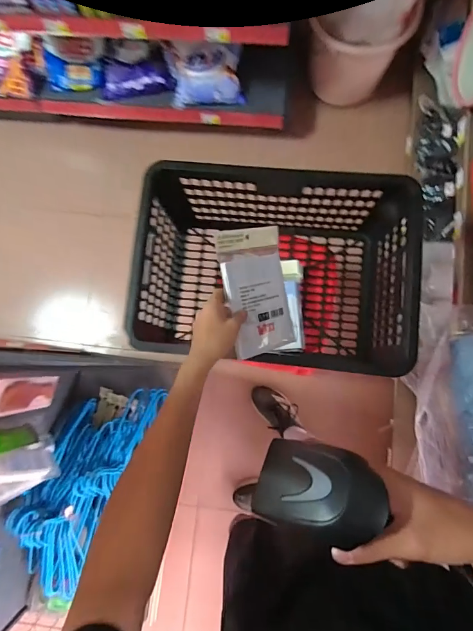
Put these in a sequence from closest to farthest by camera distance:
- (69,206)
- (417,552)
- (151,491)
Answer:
(417,552) < (151,491) < (69,206)

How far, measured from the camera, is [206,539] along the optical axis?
129.4cm

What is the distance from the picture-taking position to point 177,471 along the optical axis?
409 millimetres

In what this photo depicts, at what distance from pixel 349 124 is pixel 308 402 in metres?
1.047

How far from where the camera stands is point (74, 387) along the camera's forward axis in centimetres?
117.9

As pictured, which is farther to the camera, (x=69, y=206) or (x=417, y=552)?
(x=69, y=206)

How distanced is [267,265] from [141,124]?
1072 mm

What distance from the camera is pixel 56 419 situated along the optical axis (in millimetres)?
1149

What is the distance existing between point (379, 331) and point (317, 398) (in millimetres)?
603

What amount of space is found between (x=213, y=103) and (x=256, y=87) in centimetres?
17.2

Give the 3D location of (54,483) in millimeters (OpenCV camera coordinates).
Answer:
(-521, 480, 1063)

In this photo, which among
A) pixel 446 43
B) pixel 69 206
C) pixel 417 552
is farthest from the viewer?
pixel 69 206

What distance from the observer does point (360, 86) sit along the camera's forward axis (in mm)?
1327

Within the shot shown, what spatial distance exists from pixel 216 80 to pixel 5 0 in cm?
60.3

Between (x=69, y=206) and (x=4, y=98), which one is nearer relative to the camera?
(x=4, y=98)

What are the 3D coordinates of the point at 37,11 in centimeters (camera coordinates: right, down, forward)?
(-54.2, -83.0, 101.4)

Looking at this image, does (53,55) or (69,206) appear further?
(69,206)

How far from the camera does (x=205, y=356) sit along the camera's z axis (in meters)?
0.485

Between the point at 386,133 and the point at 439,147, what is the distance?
11.12 inches

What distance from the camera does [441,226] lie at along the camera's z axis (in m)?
1.145

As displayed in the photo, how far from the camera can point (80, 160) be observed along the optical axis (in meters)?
2.152

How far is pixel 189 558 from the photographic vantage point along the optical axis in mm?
1272

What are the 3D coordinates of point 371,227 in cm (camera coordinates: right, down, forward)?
(31.1, -20.2, 85.5)
